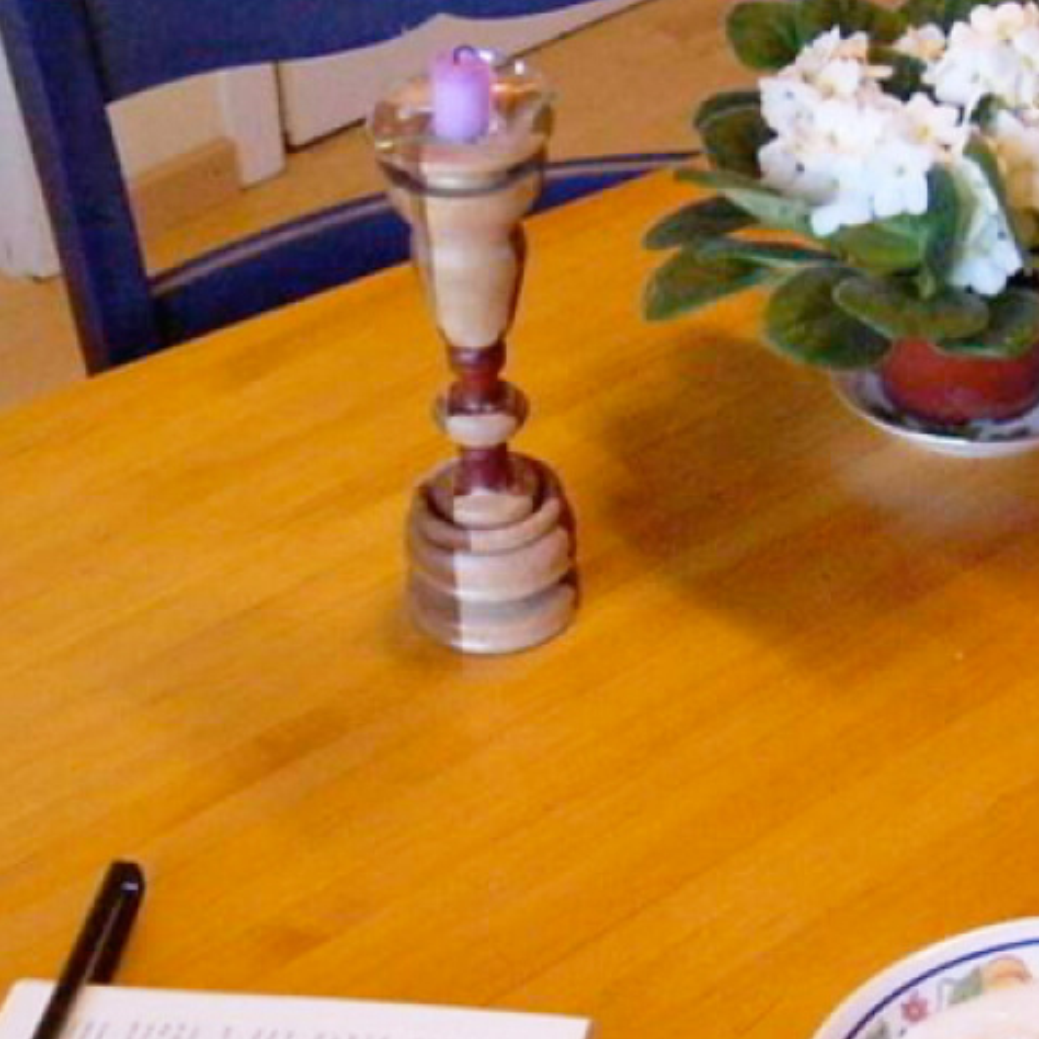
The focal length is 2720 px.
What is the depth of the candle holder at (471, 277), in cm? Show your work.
Edge pixels: (460, 47), (498, 658)
Physical span ≈ 26.0 cm
Span in pixels = √((498 − 460)² + (658 − 47)²) = 612 px
Depth = focal length × physical span ÷ span in pixels = 2720 × 26.0 ÷ 612 = 115.6 cm
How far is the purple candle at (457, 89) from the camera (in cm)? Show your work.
Edge pixels: (462, 46), (462, 144)
Physical span ≈ 3.9 cm
Span in pixels = 144 − 46 = 98 px
Depth = focal length × physical span ÷ span in pixels = 2720 × 3.9 ÷ 98 = 108.2 cm
